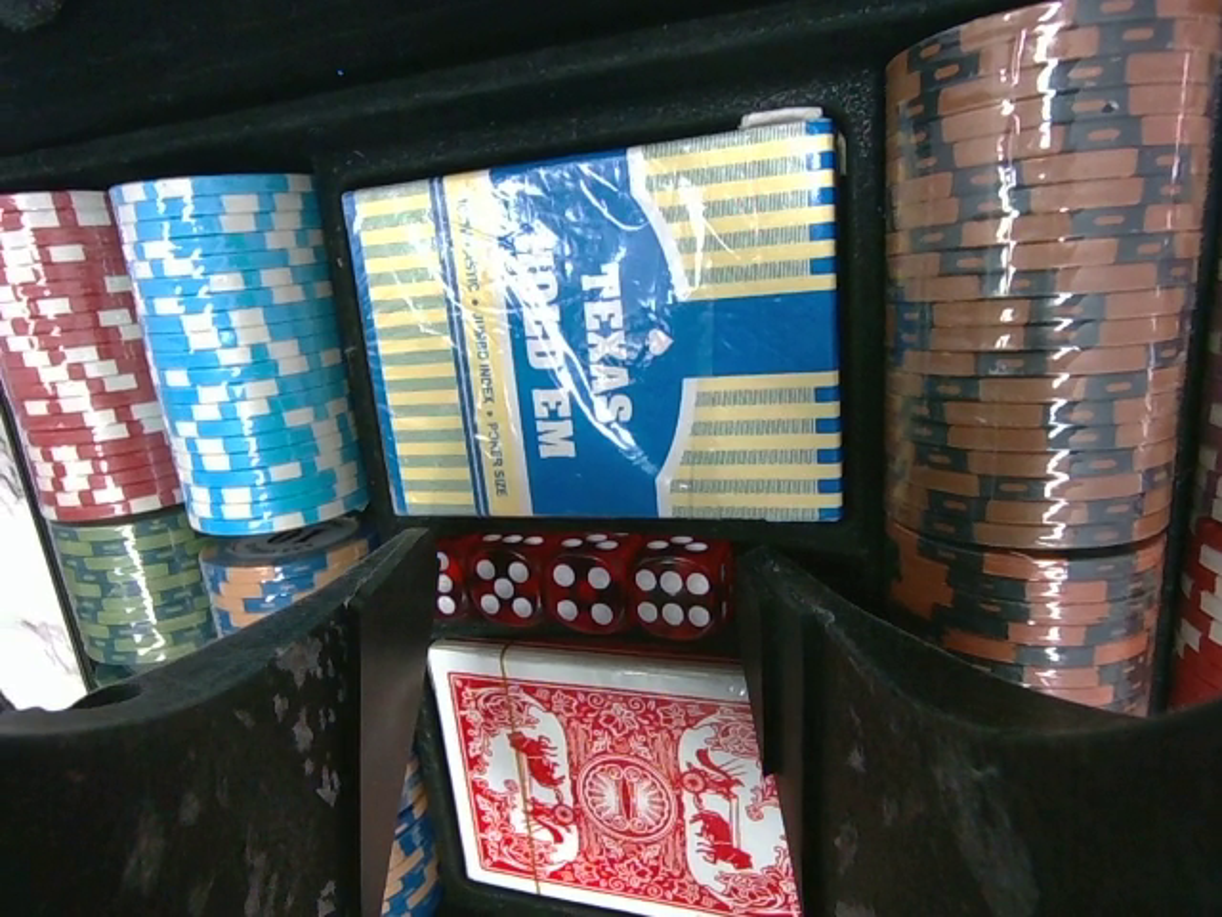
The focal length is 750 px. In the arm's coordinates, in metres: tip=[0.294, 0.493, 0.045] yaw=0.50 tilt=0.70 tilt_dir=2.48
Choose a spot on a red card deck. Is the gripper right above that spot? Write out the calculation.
Red card deck: pixel (611, 784)
Spot straight below the gripper: (587, 561)
Offset right in the picture ≈ 0.003 m
Offset up in the picture ≈ -0.052 m
Picture right, in the arm's axes = (cos(yaw), sin(yaw)) = (cos(0.50), sin(0.50)) = (0.878, 0.479)
Picture up, in the arm's axes = (-sin(yaw), cos(yaw)) = (-0.479, 0.878)
Move = offset right * picture right + offset up * picture up = 0.003 * (0.878, 0.479) + (-0.052) * (-0.479, 0.878) = (0.028, -0.044) m
New position = tip + move = (0.294, 0.493) + (0.028, -0.044) = (0.322, 0.449) m
Distance to move = sqrt(0.028^2 + (-0.044)^2) = 0.052 m
Lined up (within 0.02 m)? 0.052 >= 0.02, so no
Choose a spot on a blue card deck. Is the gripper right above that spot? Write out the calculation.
Blue card deck: pixel (594, 325)
Spot straight below the gripper: (587, 561)
Offset right in the picture ≈ 0.004 m
Offset up in the picture ≈ 0.047 m
Picture right, in the arm's axes = (cos(yaw), sin(yaw)) = (cos(0.50), sin(0.50)) = (0.878, 0.479)
Picture up, in the arm's axes = (-sin(yaw), cos(yaw)) = (-0.479, 0.878)
Move = offset right * picture right + offset up * picture up = 0.004 * (0.878, 0.479) + 0.047 * (-0.479, 0.878) = (-0.019, 0.043) m
New position = tip + move = (0.294, 0.493) + (-0.019, 0.043) = (0.275, 0.536) m
Distance to move = sqrt((-0.019)^2 + 0.043^2) = 0.047 m
Lined up (within 0.02 m)? 0.047 >= 0.02, so no
